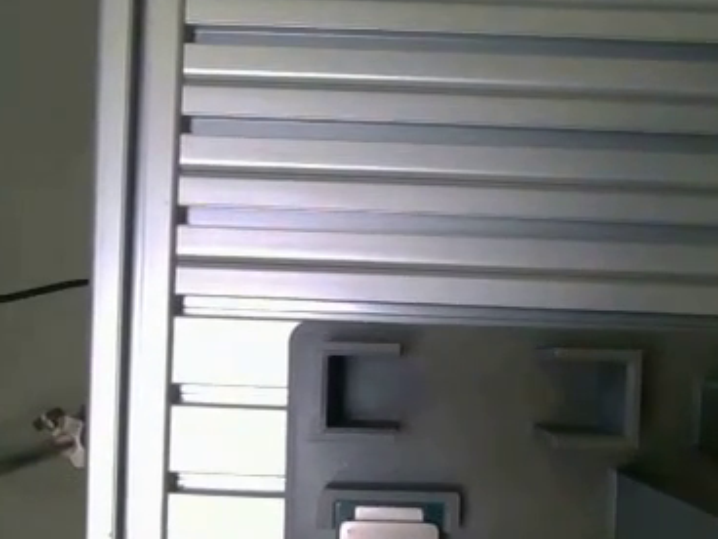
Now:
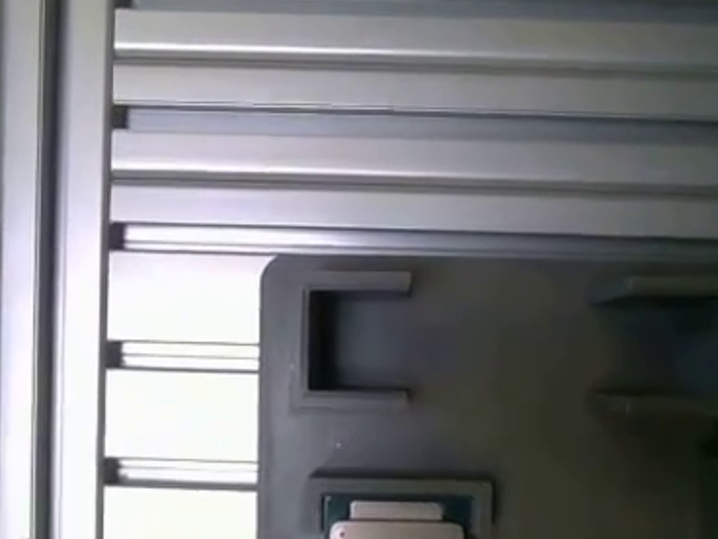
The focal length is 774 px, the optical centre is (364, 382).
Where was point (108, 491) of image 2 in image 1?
[171, 497]
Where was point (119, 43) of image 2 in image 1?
[184, 159]
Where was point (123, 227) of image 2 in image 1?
[184, 297]
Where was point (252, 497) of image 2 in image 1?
[281, 502]
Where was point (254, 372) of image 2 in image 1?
[283, 408]
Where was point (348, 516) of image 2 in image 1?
[353, 517]
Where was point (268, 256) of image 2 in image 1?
[295, 321]
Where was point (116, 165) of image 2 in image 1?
[179, 251]
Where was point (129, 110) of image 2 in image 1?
[190, 209]
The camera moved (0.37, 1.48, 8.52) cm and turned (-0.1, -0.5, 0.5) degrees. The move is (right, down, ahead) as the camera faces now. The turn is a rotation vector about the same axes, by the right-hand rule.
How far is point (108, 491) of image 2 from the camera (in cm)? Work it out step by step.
Match in image 1: (171, 497)
Lens distortion: small
With the camera's turn undone = (171, 497) rotated by (0.1, 0.5, -0.5) degrees = (179, 497)
Shift in x = 179 − 108 = 71 px
Pixels from centre = 179 − 364 = -185 px
Depth = (focal length × move right − pixels from centre × move ahead) ÷ shift = (774 × 0.37 − (-185) × 8.52) ÷ 71 = (286.38 − (-1576.2)) ÷ 71 = 1862.58 ÷ 71 = 26.2 cm
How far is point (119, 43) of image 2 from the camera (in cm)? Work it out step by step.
Match in image 1: (184, 159)
Lens distortion: small
With the camera's turn undone = (184, 159) rotated by (0.1, 0.5, -0.5) degrees = (189, 160)
Shift in y = 160 − 43 = 117 px
Pixels from centre = 160 − 382 = -222 px
Depth = (focal length × move down − pixels from centre × move ahead) ÷ shift = (774 × 1.48 − (-222) × 8.52) ÷ 117 = (1145.52 − (-1891.44)) ÷ 117 = 3036.96 ÷ 117 = 26.0 cm
